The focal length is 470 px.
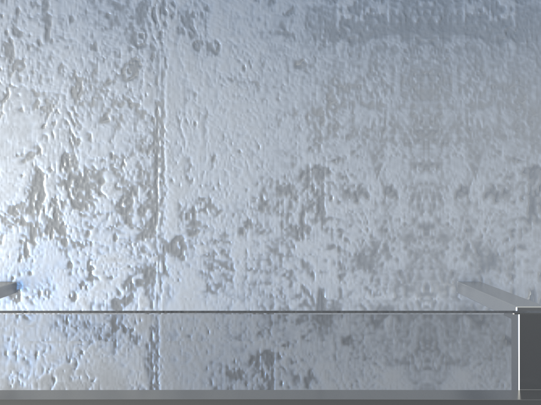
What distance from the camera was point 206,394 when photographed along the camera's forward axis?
1.47ft

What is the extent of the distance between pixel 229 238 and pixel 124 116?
0.72 feet

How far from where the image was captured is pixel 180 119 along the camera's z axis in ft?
2.09

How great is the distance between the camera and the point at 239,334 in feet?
1.47

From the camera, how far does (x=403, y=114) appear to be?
25.1 inches

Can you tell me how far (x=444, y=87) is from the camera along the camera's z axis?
637 mm

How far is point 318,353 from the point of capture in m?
0.45

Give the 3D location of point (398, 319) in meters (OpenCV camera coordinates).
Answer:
(0.12, 0.11, 0.45)

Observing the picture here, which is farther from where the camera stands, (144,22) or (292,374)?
(144,22)

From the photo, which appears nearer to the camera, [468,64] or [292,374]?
[292,374]

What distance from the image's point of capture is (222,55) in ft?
2.09

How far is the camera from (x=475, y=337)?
0.45 metres

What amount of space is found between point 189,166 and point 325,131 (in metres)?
0.19

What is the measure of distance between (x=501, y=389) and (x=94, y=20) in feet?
2.15

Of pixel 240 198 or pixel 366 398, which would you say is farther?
pixel 240 198

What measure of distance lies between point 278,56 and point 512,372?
46 centimetres

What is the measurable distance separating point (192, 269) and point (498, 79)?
490mm

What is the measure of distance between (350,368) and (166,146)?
37 centimetres

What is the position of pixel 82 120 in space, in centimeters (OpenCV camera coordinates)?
(-26, -11, 64)

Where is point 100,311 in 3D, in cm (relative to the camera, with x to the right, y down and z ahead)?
(-17, 11, 46)

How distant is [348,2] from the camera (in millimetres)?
637
